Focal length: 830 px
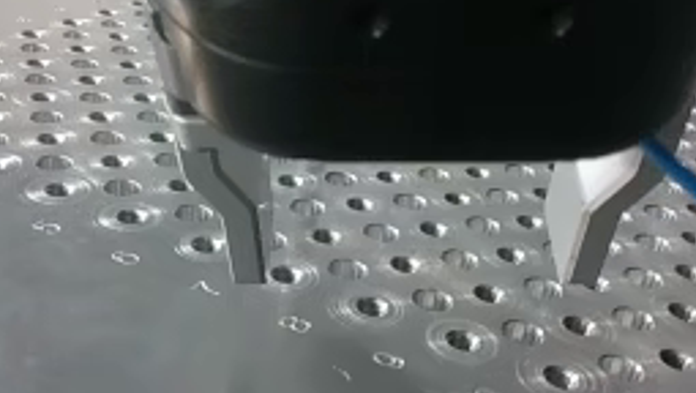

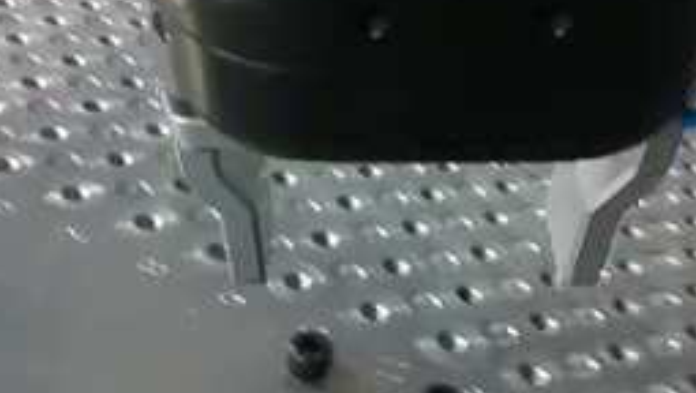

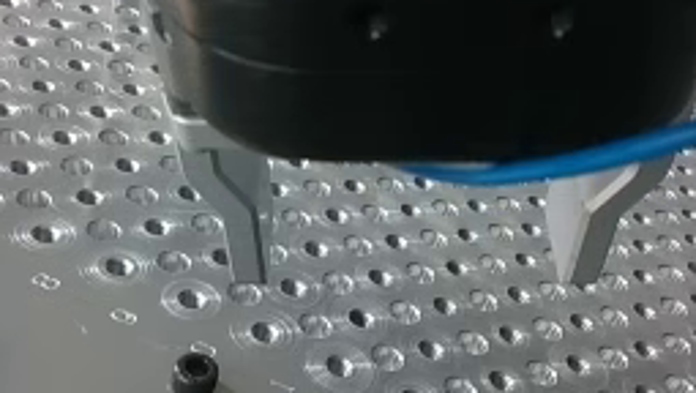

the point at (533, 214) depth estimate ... 0.290 m.
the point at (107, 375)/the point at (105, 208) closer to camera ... The point at (107, 375).
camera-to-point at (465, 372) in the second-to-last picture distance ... 0.186 m.
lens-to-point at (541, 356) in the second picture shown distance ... 0.196 m.
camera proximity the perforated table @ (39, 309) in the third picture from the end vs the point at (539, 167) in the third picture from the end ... The perforated table @ (39, 309) in the third picture from the end.
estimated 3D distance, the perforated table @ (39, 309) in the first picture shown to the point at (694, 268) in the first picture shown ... 0.152 m.
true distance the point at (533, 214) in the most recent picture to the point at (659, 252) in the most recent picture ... 0.048 m.
